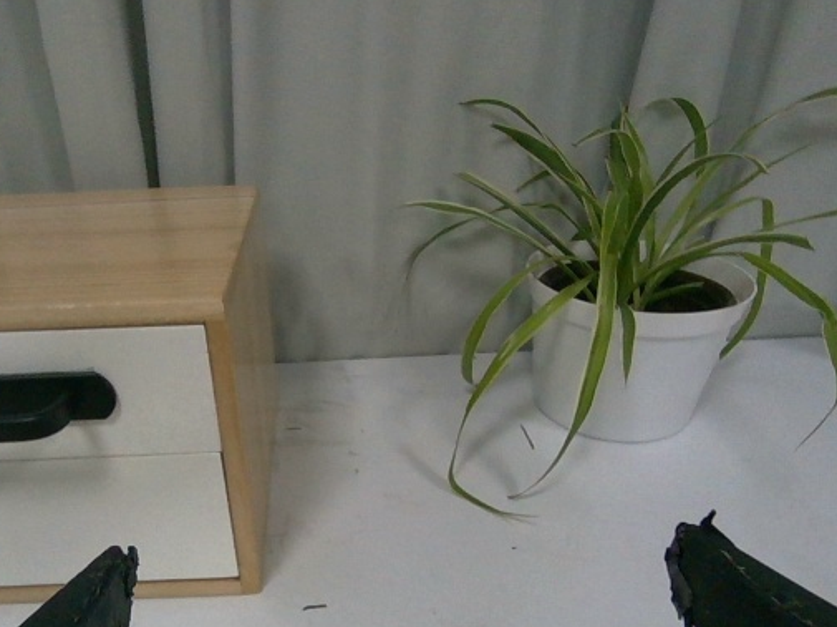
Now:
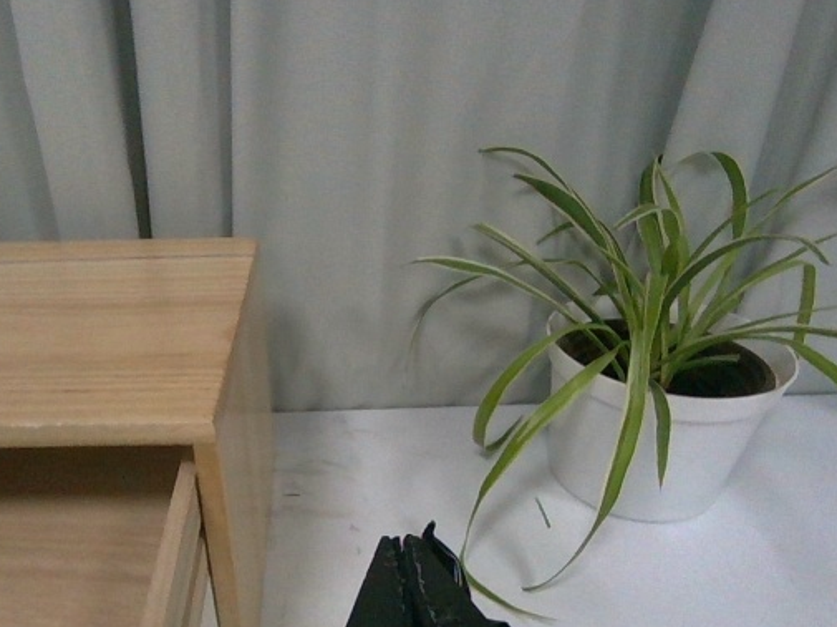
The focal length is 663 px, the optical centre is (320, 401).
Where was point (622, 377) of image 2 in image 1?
[592, 299]
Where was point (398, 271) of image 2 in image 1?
[388, 220]
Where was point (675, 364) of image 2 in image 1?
[645, 293]
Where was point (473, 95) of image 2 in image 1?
[452, 50]
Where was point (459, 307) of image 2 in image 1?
[447, 255]
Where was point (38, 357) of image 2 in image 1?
[66, 265]
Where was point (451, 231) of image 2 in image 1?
[437, 181]
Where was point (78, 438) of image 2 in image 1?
[105, 317]
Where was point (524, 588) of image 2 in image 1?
[509, 496]
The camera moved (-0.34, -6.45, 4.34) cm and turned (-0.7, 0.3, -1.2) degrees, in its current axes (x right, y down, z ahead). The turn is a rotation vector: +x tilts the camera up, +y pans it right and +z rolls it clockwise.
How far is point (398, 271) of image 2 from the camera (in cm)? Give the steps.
Same point in image 1: (388, 220)
Lens distortion: small
Without the rotation = (388, 220) rotated by (0.7, -0.3, 1.2) degrees = (389, 213)
Disparity in y = 213 - 271 = -58 px
Pixels from centre = 213 - 401 = -188 px
Depth = (focal length * move down - pixels from centre * move ahead) / disparity = (663 * (-6.45) - (-188) * 4.34) / (-58) = (-4276.35 - (-815.92)) / (-58) = -3460.43 / (-58) = 59.7 cm
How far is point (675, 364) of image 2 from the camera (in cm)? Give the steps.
Same point in image 1: (645, 293)
Lens distortion: small
Without the rotation = (645, 293) rotated by (0.7, -0.3, 1.2) degrees = (644, 292)
Disparity in y = 292 - 364 = -72 px
Pixels from centre = 292 - 401 = -109 px
Depth = (focal length * move down - pixels from centre * move ahead) / disparity = (663 * (-6.45) - (-109) * 4.34) / (-72) = (-4276.35 - (-473.06)) / (-72) = -3803.29 / (-72) = 52.8 cm
